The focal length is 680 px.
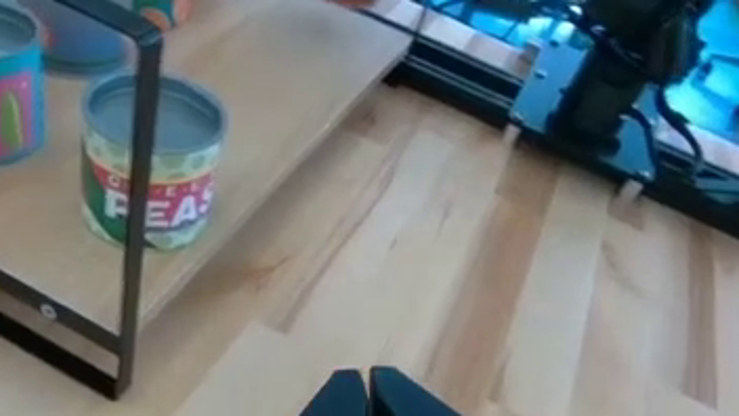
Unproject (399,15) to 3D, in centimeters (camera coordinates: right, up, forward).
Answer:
(2.8, 19.1, 71.2)

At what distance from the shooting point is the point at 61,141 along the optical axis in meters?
0.350

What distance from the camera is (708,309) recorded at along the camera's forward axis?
49.9 centimetres

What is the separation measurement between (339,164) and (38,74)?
0.741ft

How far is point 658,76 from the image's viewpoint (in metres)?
0.555

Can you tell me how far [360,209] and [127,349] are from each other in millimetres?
220

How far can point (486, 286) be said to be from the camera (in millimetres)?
442

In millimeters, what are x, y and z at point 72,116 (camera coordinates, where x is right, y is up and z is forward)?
(-165, 51, 370)

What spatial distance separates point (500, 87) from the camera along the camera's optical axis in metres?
0.647

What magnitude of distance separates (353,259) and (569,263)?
0.539 feet

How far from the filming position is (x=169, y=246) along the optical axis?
31.5cm

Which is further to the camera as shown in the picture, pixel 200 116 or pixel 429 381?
pixel 429 381

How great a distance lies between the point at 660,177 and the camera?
1.957 ft

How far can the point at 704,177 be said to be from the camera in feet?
2.003

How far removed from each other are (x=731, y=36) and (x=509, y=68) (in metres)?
3.655

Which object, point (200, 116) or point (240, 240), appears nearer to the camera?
point (200, 116)

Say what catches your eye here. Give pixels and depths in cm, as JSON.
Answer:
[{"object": "shelf", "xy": [255, 95], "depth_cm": 44.9}]

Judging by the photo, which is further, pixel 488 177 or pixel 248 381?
pixel 488 177
